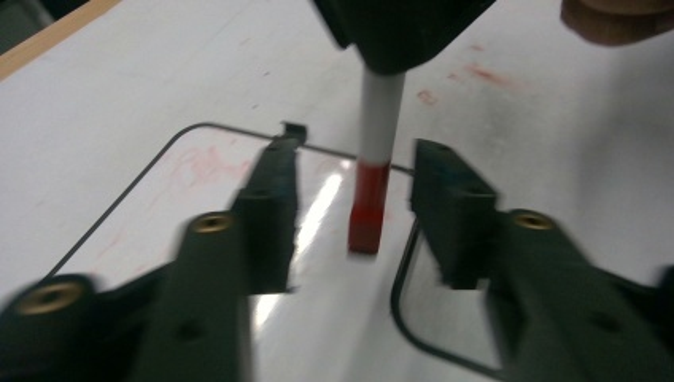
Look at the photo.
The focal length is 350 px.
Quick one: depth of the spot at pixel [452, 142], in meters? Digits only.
0.196
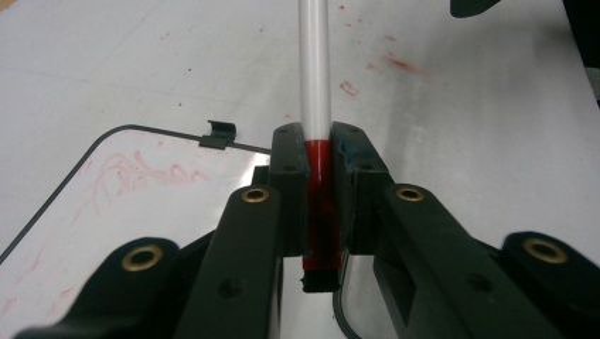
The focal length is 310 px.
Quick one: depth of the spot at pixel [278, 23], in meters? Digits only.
0.256
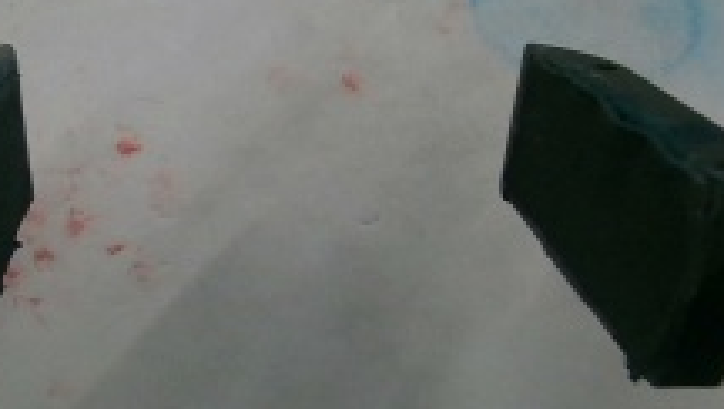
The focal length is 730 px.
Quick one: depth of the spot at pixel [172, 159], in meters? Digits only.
0.134
